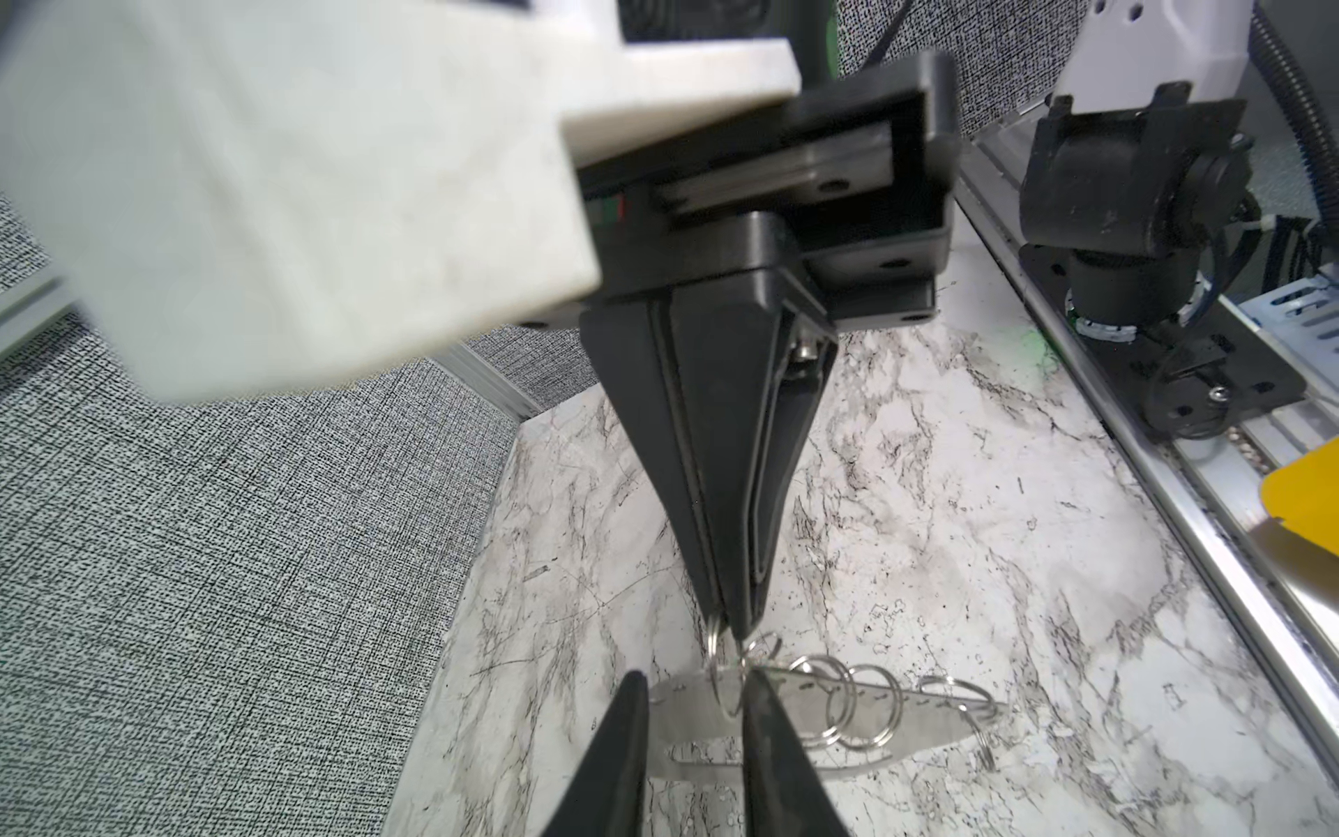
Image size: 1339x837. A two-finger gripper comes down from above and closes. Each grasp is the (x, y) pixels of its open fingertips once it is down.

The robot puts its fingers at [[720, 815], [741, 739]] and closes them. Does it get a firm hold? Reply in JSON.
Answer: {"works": true}

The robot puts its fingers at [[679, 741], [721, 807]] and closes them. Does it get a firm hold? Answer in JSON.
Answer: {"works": false, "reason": "slips"}

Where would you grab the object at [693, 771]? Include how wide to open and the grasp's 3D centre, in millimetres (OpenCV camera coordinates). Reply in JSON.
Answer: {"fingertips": [[710, 814], [717, 734]], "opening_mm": 44, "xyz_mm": [17, 223, 326]}

